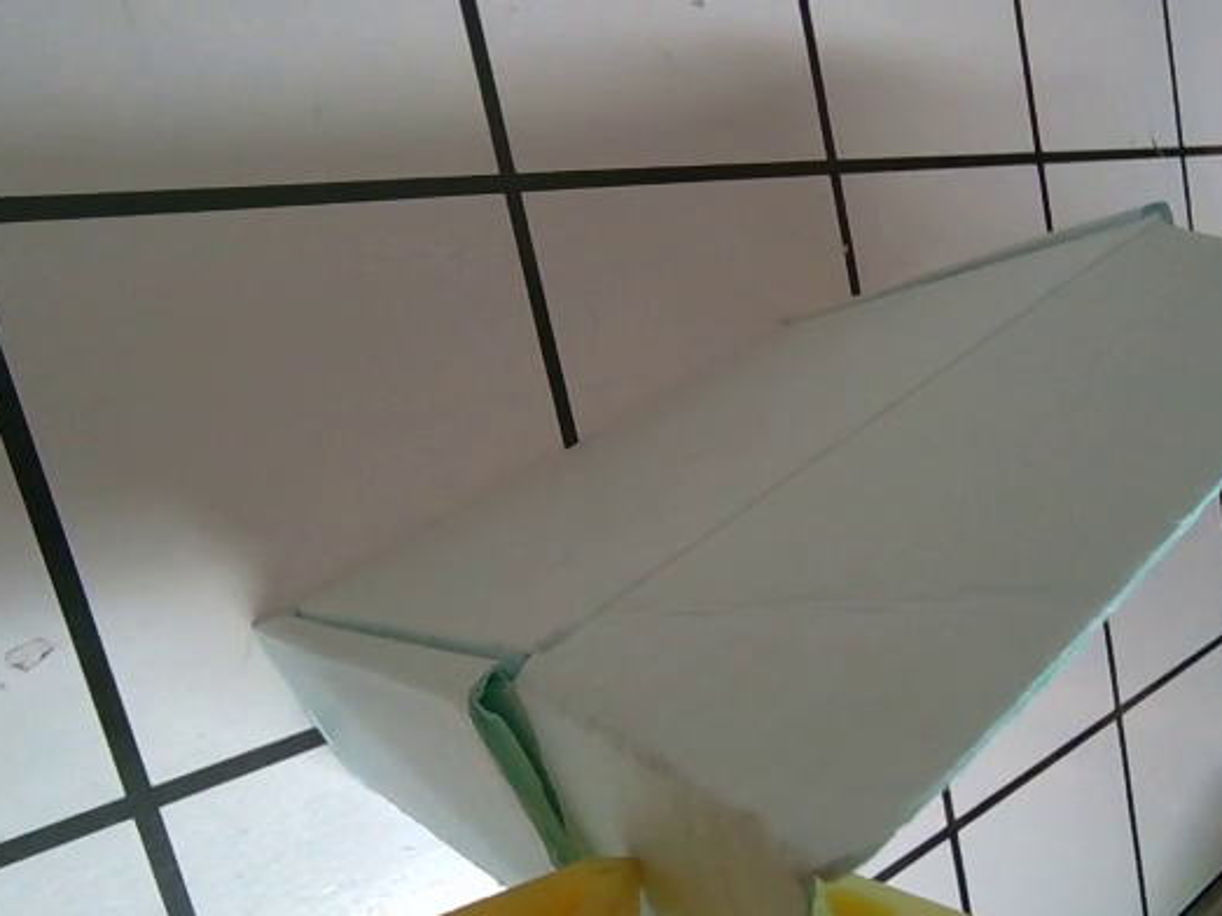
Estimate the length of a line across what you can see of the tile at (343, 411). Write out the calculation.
Real span ≈ 9.5 cm
Opposite edges: (58, 507), (537, 347)
Span in the image = √((537 − 58)² + (507 − 347)²) = 505 px
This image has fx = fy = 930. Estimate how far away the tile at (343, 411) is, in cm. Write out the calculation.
Distance = focal length × real span ÷ span in the image = 930 × 9.5 ÷ 505 = 17.5 cm
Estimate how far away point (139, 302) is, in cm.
15.9
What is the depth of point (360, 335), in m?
0.181
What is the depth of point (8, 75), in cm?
14.7
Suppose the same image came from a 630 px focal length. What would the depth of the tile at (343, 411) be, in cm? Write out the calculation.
Distance = focal length × real span ÷ span in the image = 630 × 9.5 ÷ 505 = 11.9 cm
